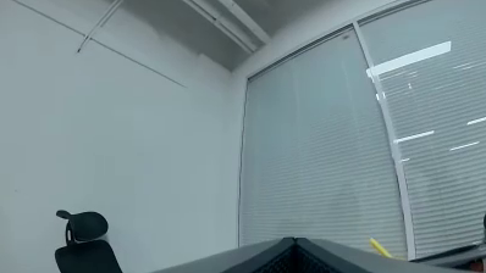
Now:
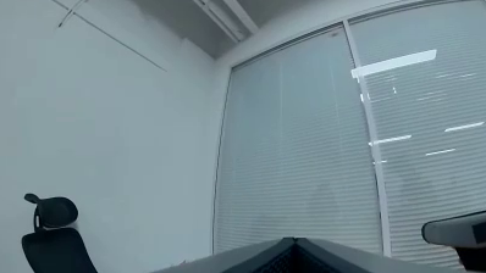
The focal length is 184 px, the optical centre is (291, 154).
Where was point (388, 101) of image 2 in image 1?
[405, 98]
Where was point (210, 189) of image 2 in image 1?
[235, 197]
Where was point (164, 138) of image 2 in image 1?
[188, 150]
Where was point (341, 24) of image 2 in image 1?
[351, 26]
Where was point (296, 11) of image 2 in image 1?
[305, 17]
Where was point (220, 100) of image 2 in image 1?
[239, 110]
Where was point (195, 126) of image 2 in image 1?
[218, 136]
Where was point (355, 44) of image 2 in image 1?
[367, 44]
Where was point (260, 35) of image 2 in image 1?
[273, 44]
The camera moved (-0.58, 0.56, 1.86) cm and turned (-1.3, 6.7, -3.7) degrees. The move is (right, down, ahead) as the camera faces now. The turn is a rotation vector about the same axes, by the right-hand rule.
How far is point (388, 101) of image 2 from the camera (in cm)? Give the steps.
Same point in image 1: (405, 98)
Lens distortion: too large to triangulate
Depth ≈ 87.1 cm
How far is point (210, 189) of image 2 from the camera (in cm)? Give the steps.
Same point in image 1: (235, 197)
Lens distortion: small
Corrected for the turn = (235, 197) rotated by (1.3, -6.7, 3.7) degrees = (208, 190)
Disparity in x = 208 - 210 = -2 px, too small to triangulate
Depth ≈ 122.8 cm
